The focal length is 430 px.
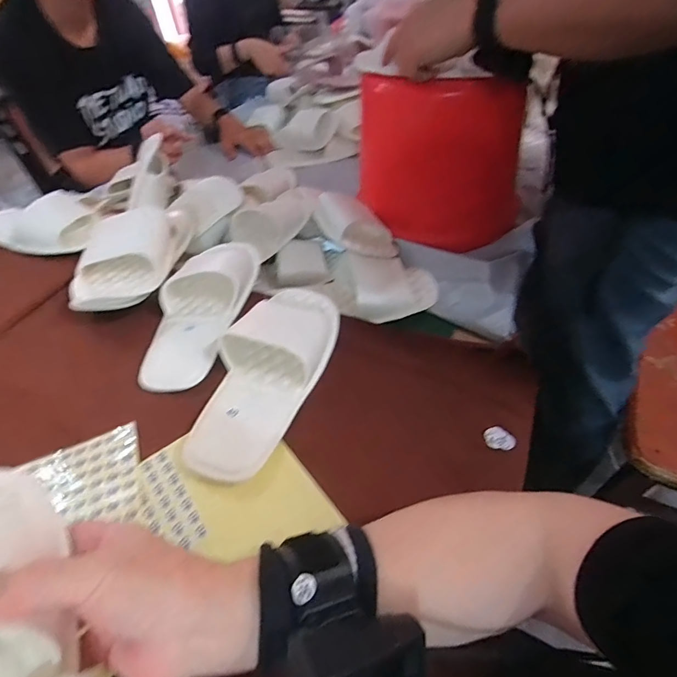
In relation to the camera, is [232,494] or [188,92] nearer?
[232,494]

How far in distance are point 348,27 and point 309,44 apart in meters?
0.254

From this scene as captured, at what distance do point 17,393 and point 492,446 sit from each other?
49.3cm

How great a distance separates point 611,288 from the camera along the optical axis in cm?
59.5

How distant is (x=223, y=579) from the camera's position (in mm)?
225

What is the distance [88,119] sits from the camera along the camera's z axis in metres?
1.202

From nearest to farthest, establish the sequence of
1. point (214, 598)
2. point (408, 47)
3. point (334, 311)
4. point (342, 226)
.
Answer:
point (214, 598)
point (334, 311)
point (408, 47)
point (342, 226)

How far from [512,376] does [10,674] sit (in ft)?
1.384

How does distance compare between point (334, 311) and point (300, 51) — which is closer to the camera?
point (334, 311)

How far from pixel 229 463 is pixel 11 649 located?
0.552ft

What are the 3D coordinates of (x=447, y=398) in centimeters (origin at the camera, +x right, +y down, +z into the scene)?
(10.4, 5.7, 40.7)

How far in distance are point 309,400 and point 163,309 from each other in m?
0.226

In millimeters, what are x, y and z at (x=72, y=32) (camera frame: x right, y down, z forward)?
(-674, -773, 1081)

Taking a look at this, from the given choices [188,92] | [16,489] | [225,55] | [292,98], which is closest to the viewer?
[16,489]

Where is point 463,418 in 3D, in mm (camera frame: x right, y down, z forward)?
(115, 73, 391)

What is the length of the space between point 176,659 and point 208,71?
6.608ft

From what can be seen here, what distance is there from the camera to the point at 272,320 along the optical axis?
0.436m

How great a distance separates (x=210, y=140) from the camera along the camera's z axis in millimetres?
1146

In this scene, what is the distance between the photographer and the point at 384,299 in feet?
1.956

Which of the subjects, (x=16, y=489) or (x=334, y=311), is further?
(x=334, y=311)

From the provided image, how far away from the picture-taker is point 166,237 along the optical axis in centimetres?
55.8

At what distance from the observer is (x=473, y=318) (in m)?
0.657

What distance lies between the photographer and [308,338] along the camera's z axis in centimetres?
41.9
